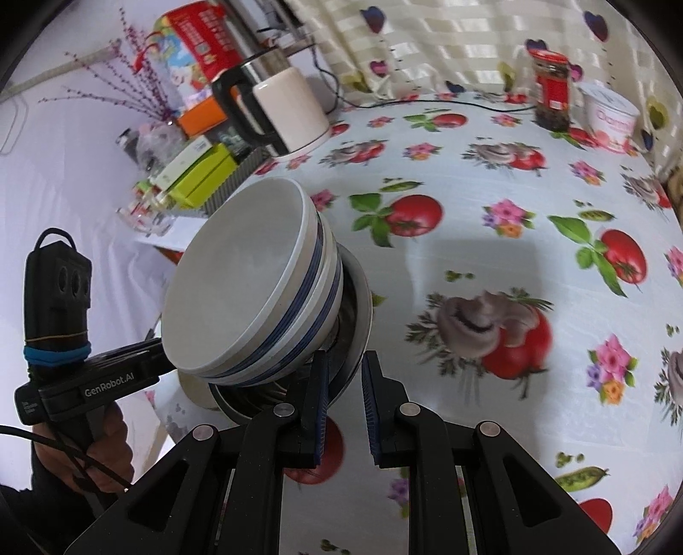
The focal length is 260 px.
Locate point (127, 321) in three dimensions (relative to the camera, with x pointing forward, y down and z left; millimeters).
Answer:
(885, 137, 954)

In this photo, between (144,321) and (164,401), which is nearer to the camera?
(164,401)

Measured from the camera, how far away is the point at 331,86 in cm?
48.4

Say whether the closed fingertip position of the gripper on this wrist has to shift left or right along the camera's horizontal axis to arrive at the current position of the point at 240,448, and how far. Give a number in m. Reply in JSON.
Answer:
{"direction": "left", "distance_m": 0.030}

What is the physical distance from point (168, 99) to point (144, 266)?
70.8cm

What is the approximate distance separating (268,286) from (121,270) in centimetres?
113.0

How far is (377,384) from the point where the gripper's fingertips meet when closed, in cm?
4.1

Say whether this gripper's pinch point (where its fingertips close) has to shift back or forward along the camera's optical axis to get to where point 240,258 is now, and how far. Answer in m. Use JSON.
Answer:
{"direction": "forward", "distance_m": 0.024}

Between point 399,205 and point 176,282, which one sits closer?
point 176,282

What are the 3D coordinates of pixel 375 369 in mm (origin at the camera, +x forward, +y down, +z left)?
(98, 31, -13)

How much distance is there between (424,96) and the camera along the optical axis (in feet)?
1.428

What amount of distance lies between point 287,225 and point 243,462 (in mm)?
117

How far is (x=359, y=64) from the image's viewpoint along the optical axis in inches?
16.71

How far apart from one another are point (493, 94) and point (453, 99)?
3.60 inches

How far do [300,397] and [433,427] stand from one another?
0.046 meters

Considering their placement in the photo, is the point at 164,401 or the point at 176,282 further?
the point at 164,401

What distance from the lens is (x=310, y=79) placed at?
48.3 centimetres

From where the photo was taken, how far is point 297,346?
0.341ft

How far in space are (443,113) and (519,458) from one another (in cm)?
51.0

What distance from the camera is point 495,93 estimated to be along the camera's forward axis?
34.9cm

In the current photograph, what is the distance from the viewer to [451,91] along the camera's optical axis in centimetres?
40.3

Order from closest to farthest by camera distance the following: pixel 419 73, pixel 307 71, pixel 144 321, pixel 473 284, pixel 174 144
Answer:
pixel 473 284
pixel 419 73
pixel 307 71
pixel 174 144
pixel 144 321

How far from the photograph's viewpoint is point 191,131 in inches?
22.90

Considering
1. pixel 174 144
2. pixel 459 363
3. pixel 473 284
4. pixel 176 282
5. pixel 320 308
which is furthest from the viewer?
pixel 174 144

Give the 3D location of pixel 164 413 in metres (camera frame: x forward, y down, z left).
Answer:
(0.270, 0.168, 0.240)

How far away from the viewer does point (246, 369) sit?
98 mm

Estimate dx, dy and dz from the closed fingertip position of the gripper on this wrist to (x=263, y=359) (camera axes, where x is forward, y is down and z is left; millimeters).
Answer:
(-32, -9, 31)
